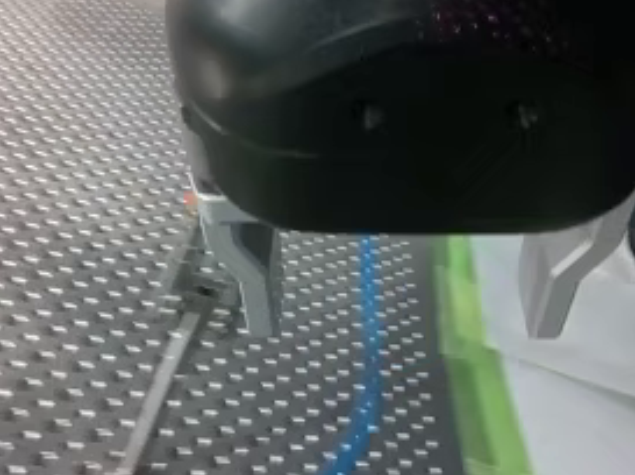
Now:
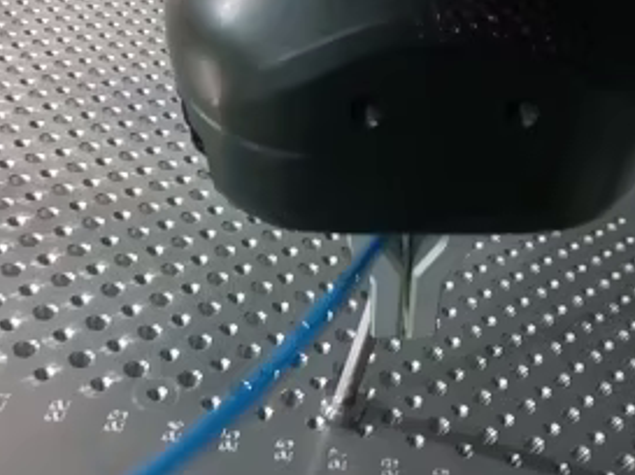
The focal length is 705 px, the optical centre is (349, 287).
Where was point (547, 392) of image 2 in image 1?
[312, 467]
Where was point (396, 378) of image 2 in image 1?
[184, 453]
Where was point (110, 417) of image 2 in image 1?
out of view
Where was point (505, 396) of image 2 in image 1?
[277, 471]
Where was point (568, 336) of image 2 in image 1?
[341, 419]
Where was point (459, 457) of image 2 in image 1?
out of view
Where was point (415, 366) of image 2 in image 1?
[201, 442]
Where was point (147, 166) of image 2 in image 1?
out of view
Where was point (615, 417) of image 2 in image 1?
out of view
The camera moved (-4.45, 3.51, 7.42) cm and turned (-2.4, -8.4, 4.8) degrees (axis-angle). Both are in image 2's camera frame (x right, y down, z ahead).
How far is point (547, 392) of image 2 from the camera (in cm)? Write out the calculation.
In image 1: (312, 467)
Lens distortion: small
With the camera's turn undone = (312, 467) rotated by (2.4, 8.4, -4.8) degrees = (429, 435)
Disparity in x = 429 − 547 = -118 px
Pixels from centre = 429 − 349 = 80 px
Depth = (focal length × move right − pixels from centre × move ahead) / disparity = (705 × (-4.45) − 80 × 7.42) / (-118) = (-3137.25 − 593.6) / (-118) = -3730.85 / (-118) = 31.6 cm
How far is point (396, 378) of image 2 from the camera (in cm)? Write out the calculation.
In image 1: (184, 453)
Lens distortion: small
With the camera's turn undone = (184, 453) rotated by (2.4, 8.4, -4.8) degrees = (304, 427)
Disparity in x = 304 − 396 = -92 px
Pixels from centre = 304 − 349 = -45 px
Depth = (focal length × move right − pixels from centre × move ahead) / disparity = (705 × (-4.45) − (-45) × 7.42) / (-92) = (-3137.25 − (-333.9)) / (-92) = -2803.35 / (-92) = 30.5 cm
